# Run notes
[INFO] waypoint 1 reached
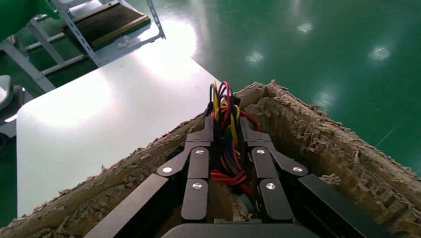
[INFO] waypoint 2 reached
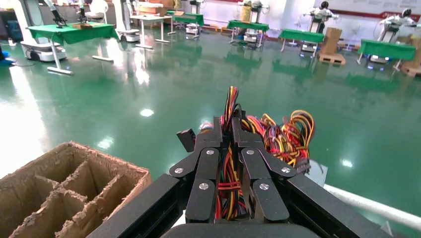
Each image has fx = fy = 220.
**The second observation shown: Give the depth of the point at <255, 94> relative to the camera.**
3.59 m

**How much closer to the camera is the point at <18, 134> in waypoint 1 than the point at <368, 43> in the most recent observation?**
4.99 m

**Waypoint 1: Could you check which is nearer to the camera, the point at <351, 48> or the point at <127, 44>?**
the point at <127, 44>

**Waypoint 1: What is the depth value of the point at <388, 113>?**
1.26 m

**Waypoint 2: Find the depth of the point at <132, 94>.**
3.13 m

